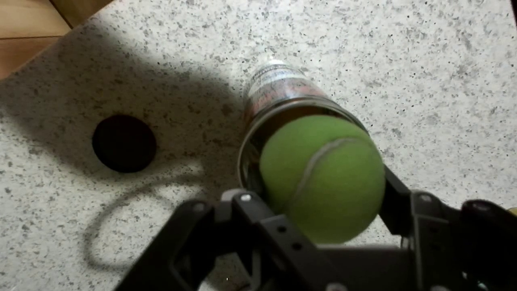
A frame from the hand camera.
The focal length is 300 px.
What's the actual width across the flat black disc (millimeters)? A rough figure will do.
79
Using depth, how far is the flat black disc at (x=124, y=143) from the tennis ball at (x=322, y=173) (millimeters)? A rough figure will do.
316
